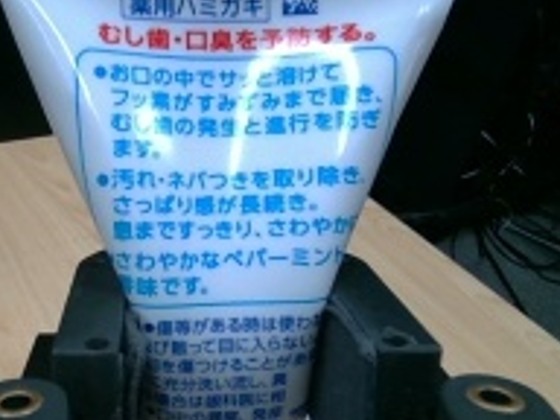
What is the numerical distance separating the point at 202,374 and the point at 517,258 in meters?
1.985

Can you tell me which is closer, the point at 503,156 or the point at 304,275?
the point at 304,275

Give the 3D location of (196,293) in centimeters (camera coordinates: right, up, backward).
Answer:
(-1.1, -1.1, -8.2)

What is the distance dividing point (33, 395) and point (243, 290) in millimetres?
30

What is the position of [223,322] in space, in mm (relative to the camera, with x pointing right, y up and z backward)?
(-8, -15, -84)

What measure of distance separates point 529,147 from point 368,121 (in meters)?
2.104

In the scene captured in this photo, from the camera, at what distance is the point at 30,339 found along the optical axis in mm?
357

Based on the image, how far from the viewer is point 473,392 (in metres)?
0.074

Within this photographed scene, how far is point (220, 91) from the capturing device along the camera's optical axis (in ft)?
0.255

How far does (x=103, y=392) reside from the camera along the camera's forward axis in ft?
0.229

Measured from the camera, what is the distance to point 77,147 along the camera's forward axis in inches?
3.04

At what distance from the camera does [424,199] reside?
73.61 inches

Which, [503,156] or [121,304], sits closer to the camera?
[121,304]

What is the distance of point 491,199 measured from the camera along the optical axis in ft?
6.579

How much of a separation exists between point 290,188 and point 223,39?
20mm

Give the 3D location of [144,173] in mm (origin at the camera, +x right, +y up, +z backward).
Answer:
(-17, 5, -78)

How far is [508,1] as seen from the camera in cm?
158.1

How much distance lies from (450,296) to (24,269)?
0.312m

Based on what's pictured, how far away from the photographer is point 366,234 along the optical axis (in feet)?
1.780

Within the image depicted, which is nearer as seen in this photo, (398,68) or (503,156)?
(398,68)

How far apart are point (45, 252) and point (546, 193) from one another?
6.770 ft
